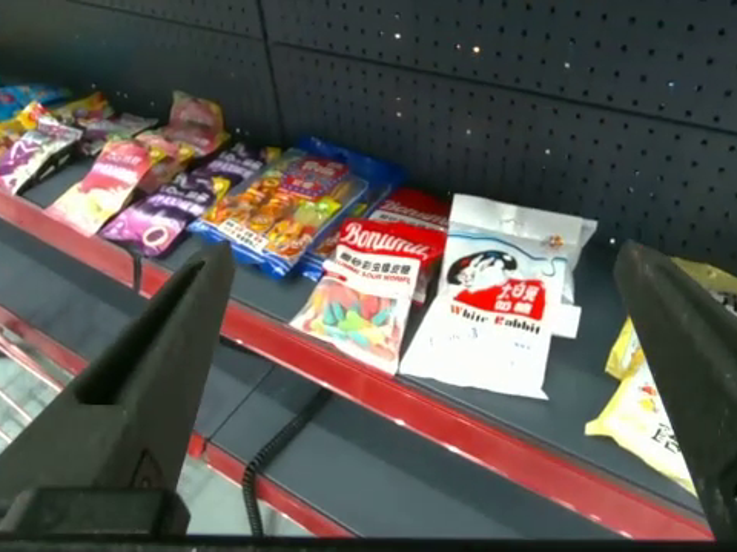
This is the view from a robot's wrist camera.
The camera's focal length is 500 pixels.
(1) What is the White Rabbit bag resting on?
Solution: It is resting on the dark shelf with the red front edge.
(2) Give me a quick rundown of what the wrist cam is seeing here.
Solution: The camera looks at a dark store-style shelf with a red front edge, holding a row of colorful candy and snack packages. Behind them is a black perforated back panel. Two dark gripper fingers reach in from the left and right sides of the view.
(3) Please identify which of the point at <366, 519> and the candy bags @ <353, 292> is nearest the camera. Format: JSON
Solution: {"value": "candy bags @ <353, 292>"}
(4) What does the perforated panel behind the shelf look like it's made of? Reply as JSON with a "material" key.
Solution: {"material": "metal"}
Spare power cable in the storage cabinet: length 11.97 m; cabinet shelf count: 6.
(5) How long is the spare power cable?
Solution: 11.97 m
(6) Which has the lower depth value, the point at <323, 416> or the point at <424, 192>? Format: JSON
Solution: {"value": "point at <424, 192>"}
